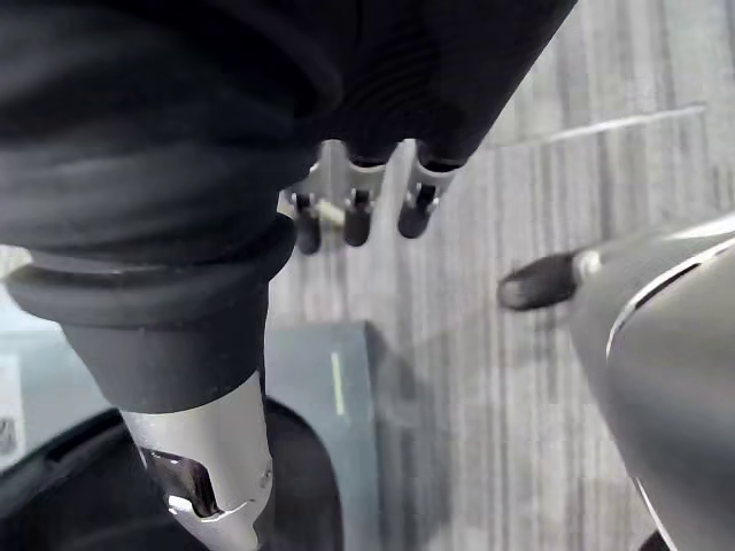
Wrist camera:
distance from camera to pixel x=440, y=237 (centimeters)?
Approx. 57.7 cm.

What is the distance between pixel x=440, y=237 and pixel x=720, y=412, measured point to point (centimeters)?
Approx. 47.6 cm.

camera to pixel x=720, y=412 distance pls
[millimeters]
Approx. 118 mm.

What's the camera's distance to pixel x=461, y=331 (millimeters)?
Approx. 568 mm.

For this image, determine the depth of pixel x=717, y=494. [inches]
Approx. 4.5 in.

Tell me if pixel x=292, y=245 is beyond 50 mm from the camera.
Yes.

